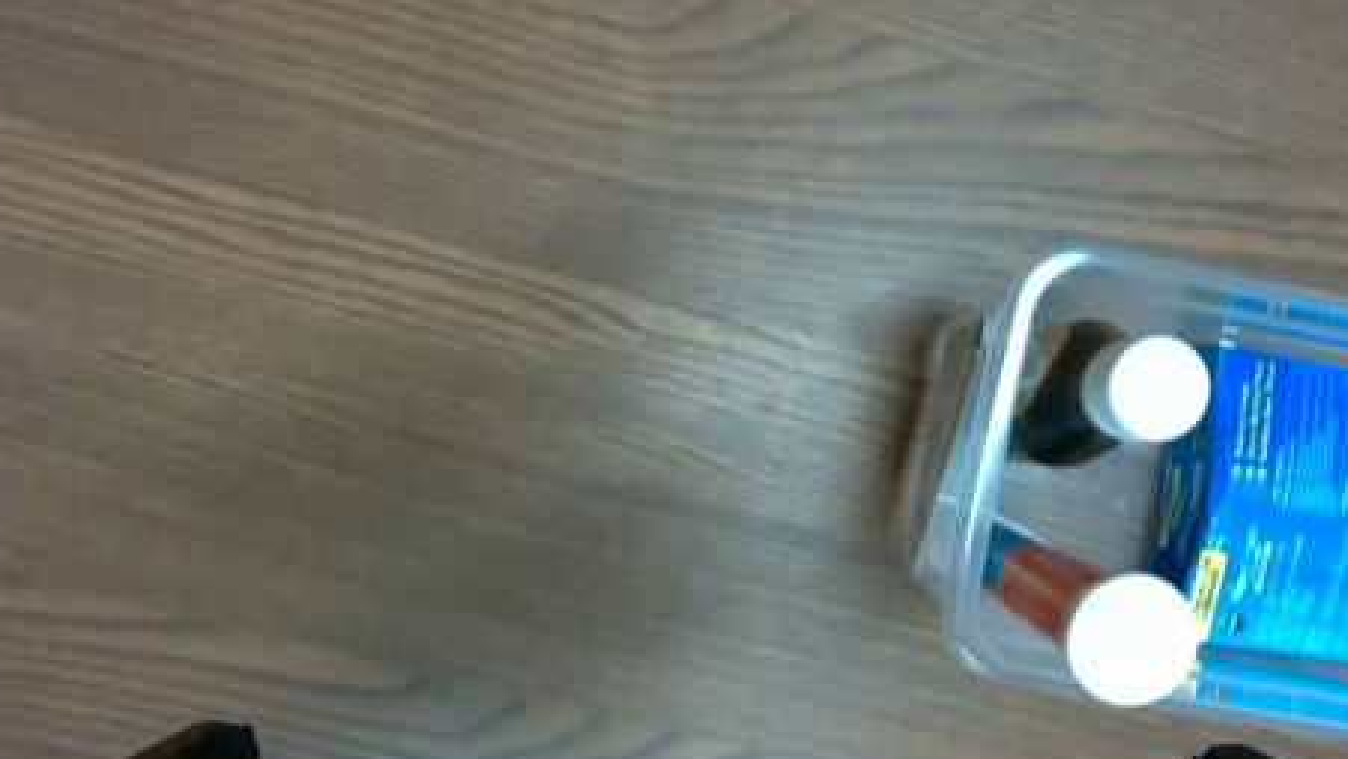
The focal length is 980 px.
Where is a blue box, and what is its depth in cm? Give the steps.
Location: (1286, 467)
Edge pixels: (1253, 648), (1306, 360)
Size in the image = sqrt((1306 - 1253)^2 + (648 - 360)^2) = 293 px
True size ≈ 10.9 cm
Distance from the camera = focal length * true size / size in the image = 980 * 10.9 / 293 = 36.5 cm
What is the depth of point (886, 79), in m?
0.372
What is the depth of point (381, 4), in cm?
35.4
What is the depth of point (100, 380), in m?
0.351
